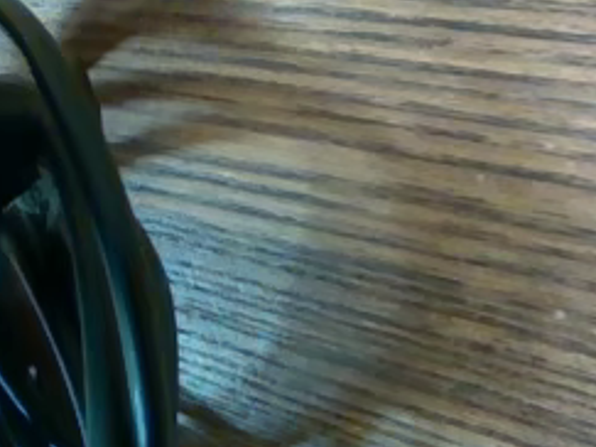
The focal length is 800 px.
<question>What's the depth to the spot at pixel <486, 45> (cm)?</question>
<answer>About 9.9 cm</answer>
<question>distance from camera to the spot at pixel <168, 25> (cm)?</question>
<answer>About 11.3 cm</answer>
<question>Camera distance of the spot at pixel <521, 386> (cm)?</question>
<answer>About 10.5 cm</answer>
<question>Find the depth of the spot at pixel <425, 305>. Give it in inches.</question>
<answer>About 4.2 in</answer>
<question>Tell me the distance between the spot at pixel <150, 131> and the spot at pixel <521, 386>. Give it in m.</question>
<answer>About 0.061 m</answer>
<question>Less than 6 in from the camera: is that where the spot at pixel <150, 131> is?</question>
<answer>Yes</answer>
